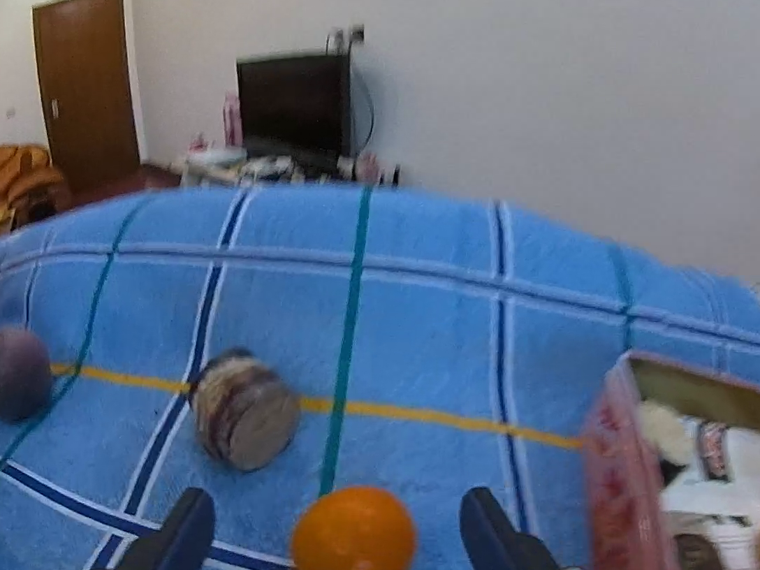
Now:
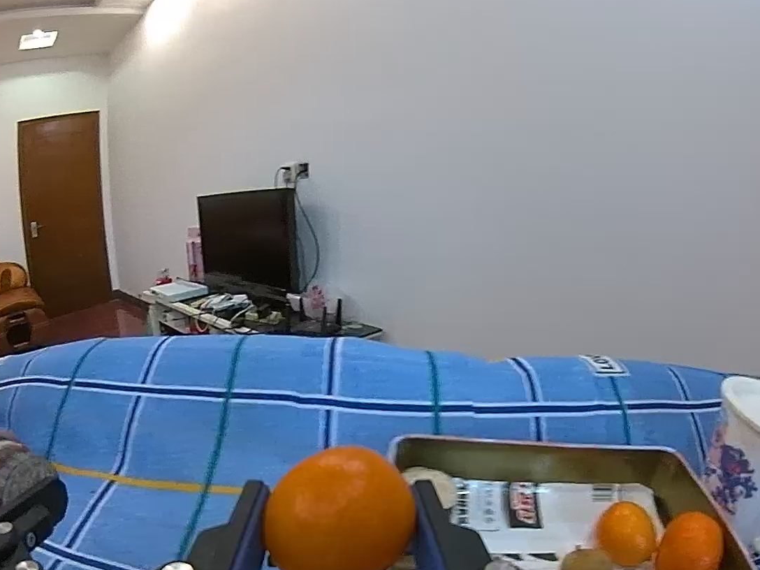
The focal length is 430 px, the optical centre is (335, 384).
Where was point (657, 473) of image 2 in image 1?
out of view
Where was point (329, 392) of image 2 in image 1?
[501, 273]
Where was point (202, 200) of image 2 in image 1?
[242, 67]
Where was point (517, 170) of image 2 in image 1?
[603, 61]
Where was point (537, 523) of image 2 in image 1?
[726, 476]
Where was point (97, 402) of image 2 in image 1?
[154, 276]
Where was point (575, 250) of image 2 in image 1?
[658, 154]
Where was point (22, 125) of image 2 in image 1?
[37, 10]
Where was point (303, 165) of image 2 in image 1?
[358, 30]
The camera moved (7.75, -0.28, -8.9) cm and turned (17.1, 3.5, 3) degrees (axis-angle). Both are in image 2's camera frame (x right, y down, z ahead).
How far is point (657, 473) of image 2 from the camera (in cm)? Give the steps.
In image 1: out of view, so can't triangulate
Estimated depth: about 22.8 cm
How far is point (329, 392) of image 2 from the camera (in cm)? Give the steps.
In image 1: (501, 273)
Lens distortion: too large to triangulate
Estimated depth: about 31.5 cm
